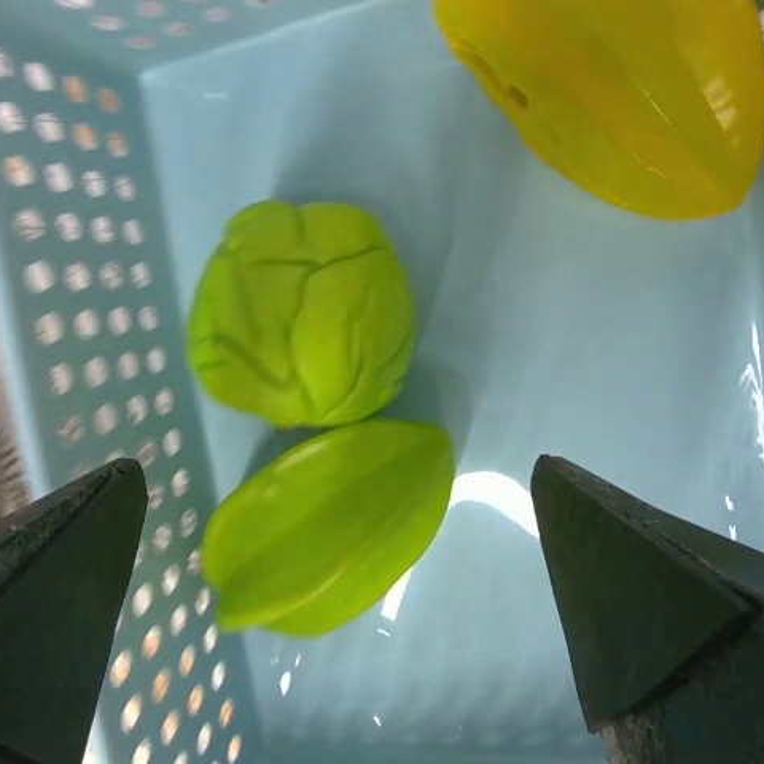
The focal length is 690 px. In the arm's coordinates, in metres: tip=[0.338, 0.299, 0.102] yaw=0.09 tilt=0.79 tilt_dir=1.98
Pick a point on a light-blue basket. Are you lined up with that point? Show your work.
Light-blue basket: at (58, 239)
Spot straight below the gripper: (402, 425)
Gap right in the picture: about -0.099 m
Gap up in the picture: about 0.056 m
Picture right, in the arm's axes = (cos(yaw), sin(yaw)) = (cos(0.09), sin(0.09)) = (0.996, 0.090)
Picture up, in the arm's axes = (-sin(yaw), cos(yaw)) = (-0.090, 0.996)
Move = gap right * picture right + gap up * picture up = -0.099 * (0.996, 0.090) + 0.056 * (-0.090, 0.996) = (-0.104, 0.047) m
New position = tip + move = (0.338, 0.299) + (-0.104, 0.047) = (0.234, 0.346) m
Length of the move = sqrt((-0.104)^2 + 0.047^2) = 0.114 m
Lined up (within 0.02 m)? 0.114 >= 0.02, so no
